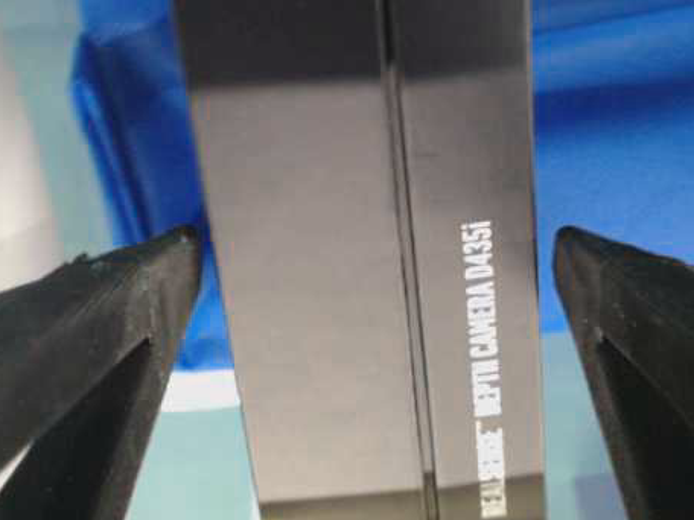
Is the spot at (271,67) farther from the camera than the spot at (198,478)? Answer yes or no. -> No
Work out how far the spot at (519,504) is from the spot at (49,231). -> Roughly 10.8 cm
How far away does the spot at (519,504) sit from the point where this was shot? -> Roughly 18.2 cm
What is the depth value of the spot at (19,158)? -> Roughly 18.7 cm
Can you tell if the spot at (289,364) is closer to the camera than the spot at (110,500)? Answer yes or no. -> No
